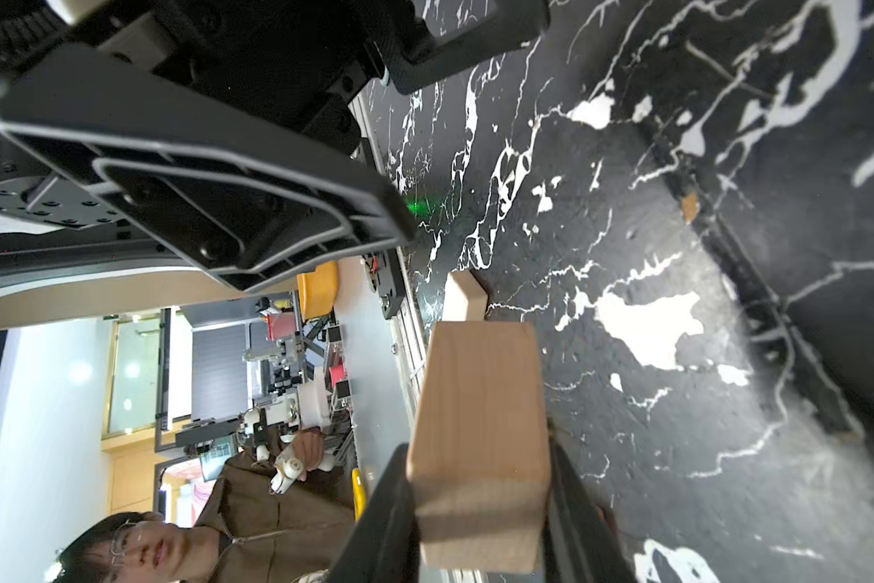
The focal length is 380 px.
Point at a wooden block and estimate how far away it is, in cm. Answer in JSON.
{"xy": [477, 452], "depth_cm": 7.6}
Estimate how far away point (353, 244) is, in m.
0.096
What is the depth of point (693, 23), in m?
0.107
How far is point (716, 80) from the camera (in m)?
0.103
